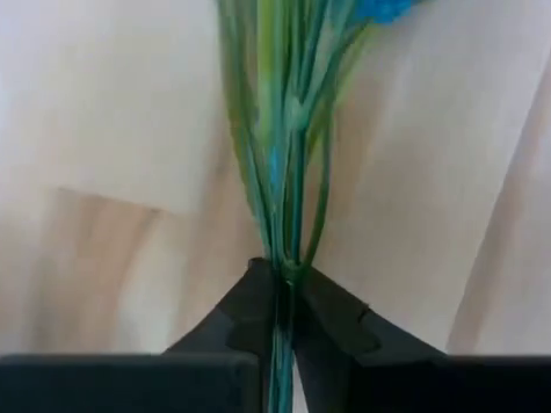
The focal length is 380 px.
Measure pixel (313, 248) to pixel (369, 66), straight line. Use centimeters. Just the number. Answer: 5.3
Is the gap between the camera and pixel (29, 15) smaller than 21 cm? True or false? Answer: true
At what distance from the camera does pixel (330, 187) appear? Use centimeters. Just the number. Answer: 10.8
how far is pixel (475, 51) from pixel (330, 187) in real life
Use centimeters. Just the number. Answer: 5.3
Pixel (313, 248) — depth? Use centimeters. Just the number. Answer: 11.1
